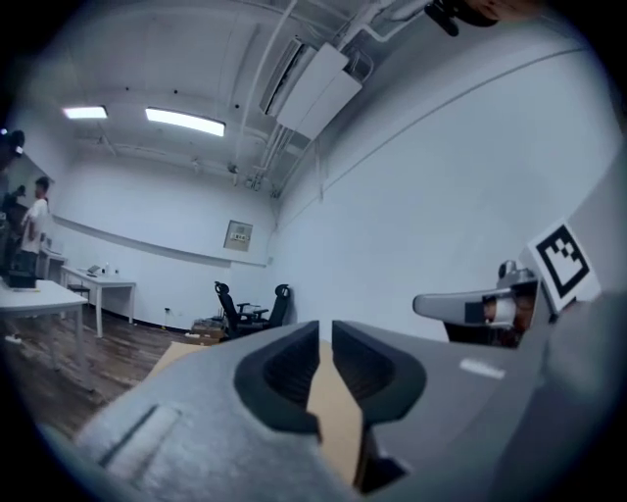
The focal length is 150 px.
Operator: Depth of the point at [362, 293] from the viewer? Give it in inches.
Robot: 32.6 inches
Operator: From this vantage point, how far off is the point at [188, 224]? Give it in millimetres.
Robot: 2080 millimetres
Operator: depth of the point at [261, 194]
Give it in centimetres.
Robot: 287.4 centimetres
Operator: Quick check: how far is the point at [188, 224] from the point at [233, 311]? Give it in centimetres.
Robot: 175.9 centimetres
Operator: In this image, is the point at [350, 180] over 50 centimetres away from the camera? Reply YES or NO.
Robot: YES
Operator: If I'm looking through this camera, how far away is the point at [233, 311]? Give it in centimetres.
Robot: 168.4 centimetres
